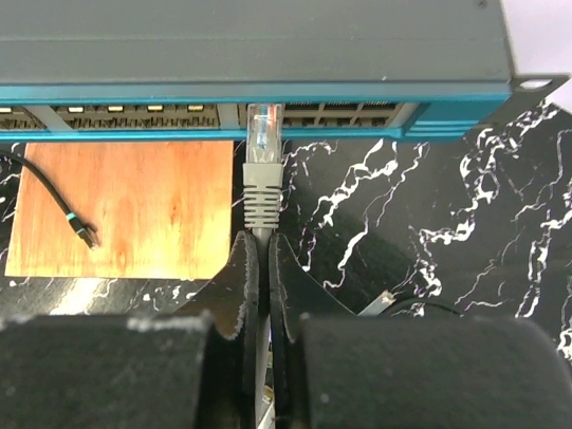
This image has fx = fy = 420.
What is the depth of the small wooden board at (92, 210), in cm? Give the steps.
Actual span ≈ 21.9 cm
Opposite edges: (17, 210), (229, 210)
Apparent span = 229 − 17 = 212 px
Distance = focal length × actual span ÷ apparent span = 420 × 21.9 ÷ 212 = 43.4 cm
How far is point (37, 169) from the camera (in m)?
0.433
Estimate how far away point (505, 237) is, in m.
0.458
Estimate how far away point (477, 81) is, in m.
0.133
